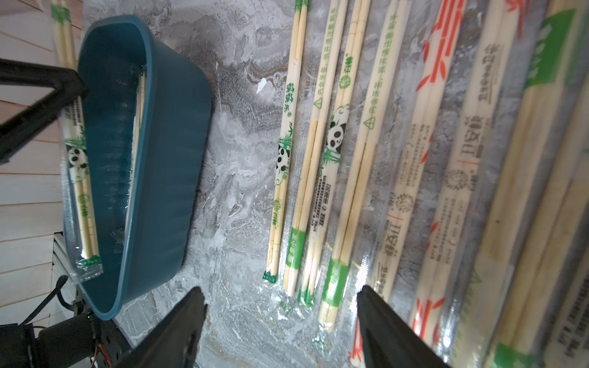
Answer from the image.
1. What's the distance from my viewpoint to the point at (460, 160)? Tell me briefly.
Looks like 102 millimeters.
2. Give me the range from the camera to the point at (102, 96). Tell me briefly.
Depth: 235 millimeters.
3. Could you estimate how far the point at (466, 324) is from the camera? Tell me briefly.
The point at (466, 324) sits about 101 millimeters away.
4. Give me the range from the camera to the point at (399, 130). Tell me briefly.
118 millimeters from the camera.
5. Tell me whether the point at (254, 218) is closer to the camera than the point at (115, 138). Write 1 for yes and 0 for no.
1
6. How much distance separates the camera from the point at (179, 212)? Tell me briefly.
197 millimeters, roughly.
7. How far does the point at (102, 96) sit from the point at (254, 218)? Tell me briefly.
Around 226 millimeters, point to point.
